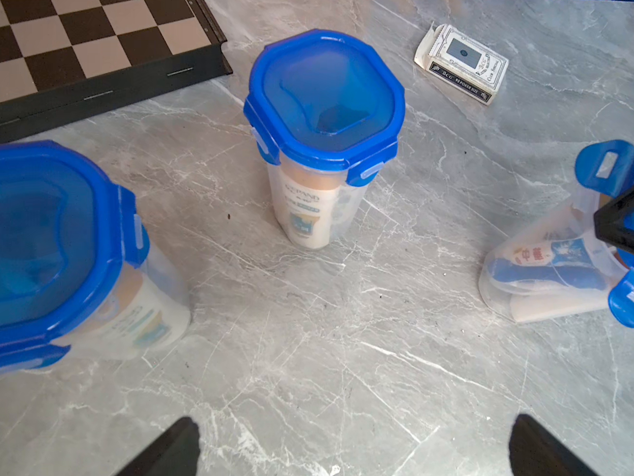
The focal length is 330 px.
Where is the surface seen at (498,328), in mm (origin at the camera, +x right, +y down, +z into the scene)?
(172, 81, 287)

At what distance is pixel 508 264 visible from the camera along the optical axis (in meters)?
0.258

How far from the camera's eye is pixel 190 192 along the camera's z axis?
0.314 metres

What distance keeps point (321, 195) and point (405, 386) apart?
0.170 m

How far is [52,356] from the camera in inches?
5.39

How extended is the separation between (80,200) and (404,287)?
0.238 metres

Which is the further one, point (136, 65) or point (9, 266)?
point (136, 65)

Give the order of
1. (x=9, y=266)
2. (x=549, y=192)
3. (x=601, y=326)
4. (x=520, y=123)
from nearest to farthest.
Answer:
(x=9, y=266), (x=601, y=326), (x=549, y=192), (x=520, y=123)

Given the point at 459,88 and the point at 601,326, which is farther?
the point at 459,88

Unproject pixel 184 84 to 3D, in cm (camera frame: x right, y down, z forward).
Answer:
(-12.9, -14.3, 35.0)

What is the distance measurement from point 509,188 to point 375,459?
0.291 m

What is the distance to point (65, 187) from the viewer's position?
0.497ft

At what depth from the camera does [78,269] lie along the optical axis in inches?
5.48

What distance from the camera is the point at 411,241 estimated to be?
1.026 feet

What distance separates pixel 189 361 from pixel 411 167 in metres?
0.268

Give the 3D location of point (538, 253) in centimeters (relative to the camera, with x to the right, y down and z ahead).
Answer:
(16.5, 1.1, 22.4)

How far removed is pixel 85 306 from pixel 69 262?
0.70 inches

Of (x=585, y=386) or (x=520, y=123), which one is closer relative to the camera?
(x=585, y=386)

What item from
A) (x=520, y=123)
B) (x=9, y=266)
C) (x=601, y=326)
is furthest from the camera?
(x=520, y=123)

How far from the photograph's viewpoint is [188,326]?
0.898 ft

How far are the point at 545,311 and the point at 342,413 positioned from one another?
181 mm

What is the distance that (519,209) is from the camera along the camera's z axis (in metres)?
0.336

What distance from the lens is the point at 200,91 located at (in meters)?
0.356
